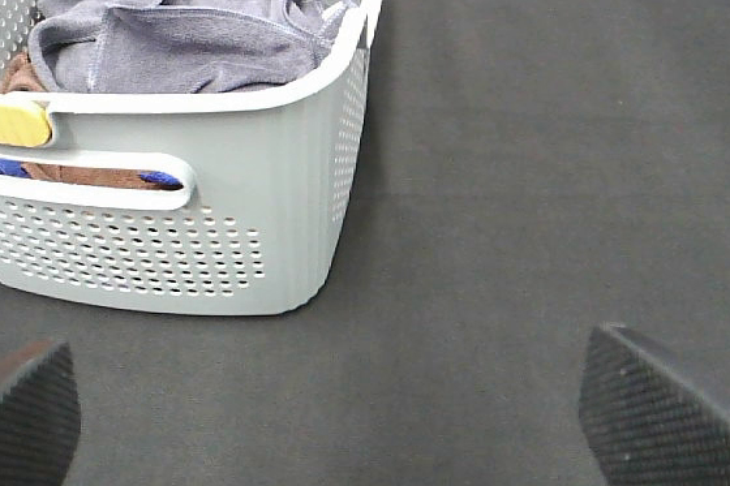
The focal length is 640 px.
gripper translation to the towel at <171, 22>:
10 cm to the left, 4 cm up and 35 cm forward
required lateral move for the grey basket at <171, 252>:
Left
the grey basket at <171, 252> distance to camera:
34 cm
